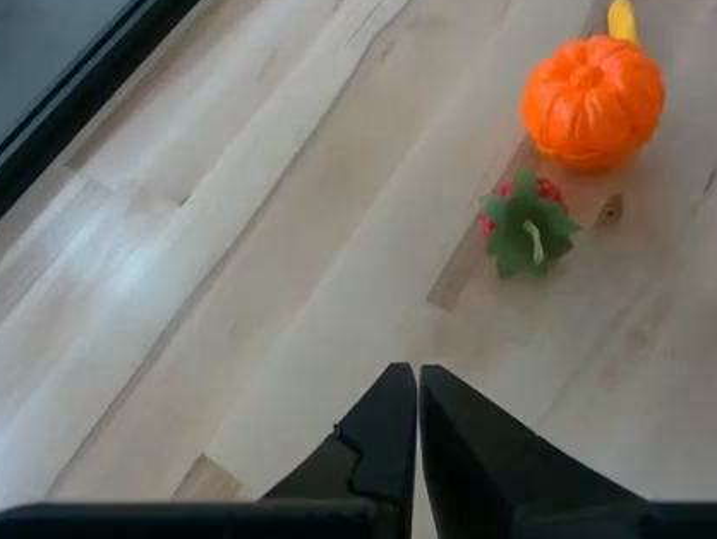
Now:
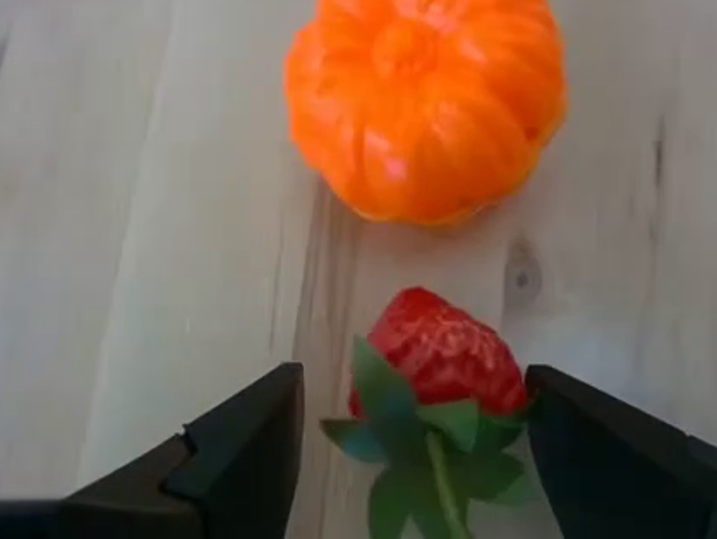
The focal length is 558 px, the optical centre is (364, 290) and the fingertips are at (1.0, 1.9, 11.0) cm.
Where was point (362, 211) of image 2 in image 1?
[542, 147]
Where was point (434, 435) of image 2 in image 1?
[535, 225]
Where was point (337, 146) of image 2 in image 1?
[541, 108]
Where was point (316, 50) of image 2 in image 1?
[547, 68]
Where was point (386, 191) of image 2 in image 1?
[557, 133]
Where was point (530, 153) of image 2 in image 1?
[631, 139]
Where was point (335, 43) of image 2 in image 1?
[556, 67]
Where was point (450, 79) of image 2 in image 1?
[601, 91]
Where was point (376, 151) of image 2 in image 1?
[558, 110]
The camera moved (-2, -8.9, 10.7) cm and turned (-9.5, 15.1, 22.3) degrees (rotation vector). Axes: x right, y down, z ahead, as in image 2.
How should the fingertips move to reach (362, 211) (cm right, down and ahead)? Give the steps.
Match in image 1: (542, 147)
Lens distortion: small
Corrected for the turn = (542, 147) rotated by (9.5, -15.1, -22.3) degrees = (312, 20)
Parallax in y = 20 − 211 = -191 px
Pixels from centre = 20 − 290 = -270 px
Depth = (focal length × move down − pixels from centre × move ahead) / parallax = (558 × (-8.9) − (-270) × 10.7) / (-191) = (-4966.2 − (-2889)) / (-191) = -2077.2 / (-191) = 10.9 cm
Right of the camera = (x − centre x) × depth / focal length = (362 − 364) × 10.9 / 558 = 0.0 cm
Down from the camera = (y − centre y) × depth / focal length = (211 − 290) × 10.9 / 558 = -1.5 cm
Offset = (right, down, depth) − fingertips = (0.0, -1.5, 10.9) − (1.0, 1.9, 11.0) = (-1.0, -3.4, -0.1) cm
If I closed now, would that point be between the fingertips? no
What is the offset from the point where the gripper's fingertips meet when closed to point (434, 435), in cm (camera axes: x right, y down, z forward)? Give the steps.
Match in image 1: (535, 225)
Lens distortion: small
Corrected for the turn = (535, 225) rotated by (9.5, -15.1, -22.3) degrees = (335, 102)
Parallax in y = 102 − 435 = -333 px
Pixels from centre = 102 − 290 = -188 px
Depth = (focal length × move down − pixels from centre × move ahead) / parallax = (558 × (-8.9) − (-188) × 10.7) / (-333) = (-4966.2 − (-2011.6)) / (-333) = -2954.6 / (-333) = 8.9 cm
Right of the camera = (x − centre x) × depth / focal length = (434 − 364) × 8.9 / 558 = 1.1 cm
Down from the camera = (y − centre y) × depth / focal length = (435 − 290) × 8.9 / 558 = 2.3 cm
Offset = (right, down, depth) − fingertips = (1.1, 2.3, 8.9) − (1.0, 1.9, 11.0) = (0.1, 0.4, -2.1) cm
If I closed now, would that point be between the fingertips? yes
